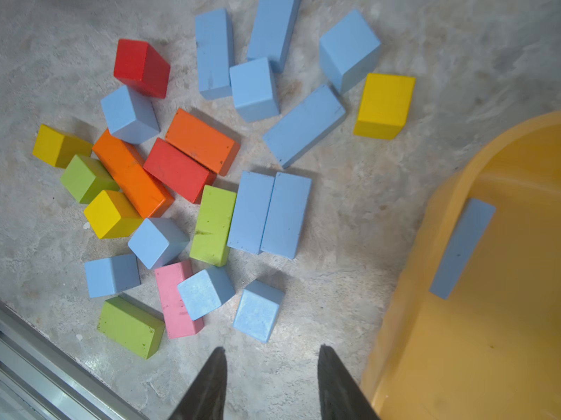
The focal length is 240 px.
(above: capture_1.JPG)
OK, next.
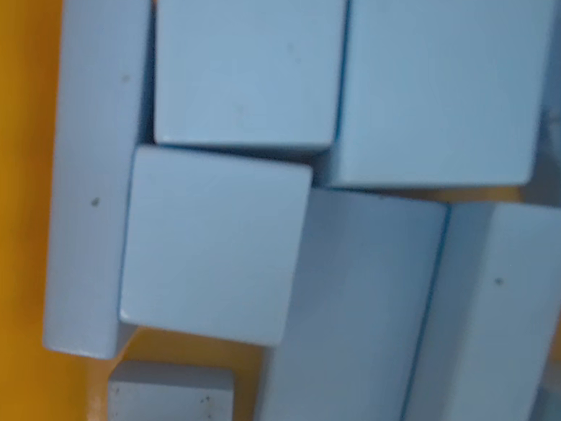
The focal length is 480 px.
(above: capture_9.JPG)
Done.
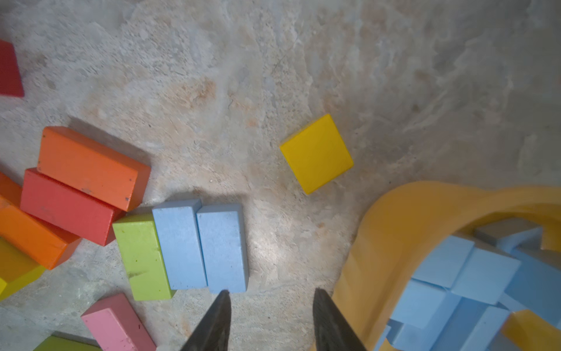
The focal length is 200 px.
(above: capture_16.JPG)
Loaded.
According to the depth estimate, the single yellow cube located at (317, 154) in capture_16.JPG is 10.6 centimetres from the camera.
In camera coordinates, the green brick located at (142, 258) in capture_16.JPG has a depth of 14.3 centimetres.
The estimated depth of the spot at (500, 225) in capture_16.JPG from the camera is 13.6 centimetres.
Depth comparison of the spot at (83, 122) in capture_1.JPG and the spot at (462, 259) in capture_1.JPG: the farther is the spot at (83, 122) in capture_1.JPG.
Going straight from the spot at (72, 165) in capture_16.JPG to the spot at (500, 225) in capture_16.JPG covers 29.1 centimetres.
